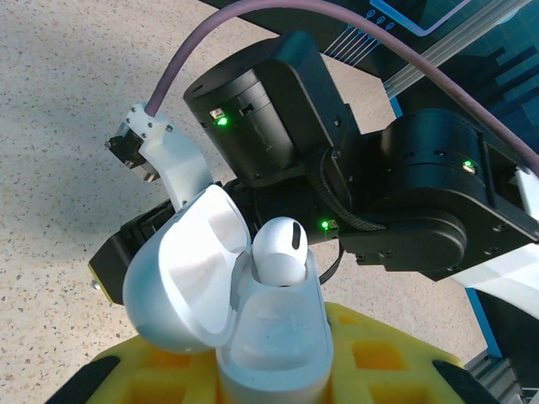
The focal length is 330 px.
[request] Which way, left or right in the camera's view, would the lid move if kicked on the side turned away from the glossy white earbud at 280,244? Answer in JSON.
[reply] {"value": "right"}
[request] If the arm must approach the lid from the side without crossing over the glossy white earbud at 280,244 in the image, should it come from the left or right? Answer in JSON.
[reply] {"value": "left"}
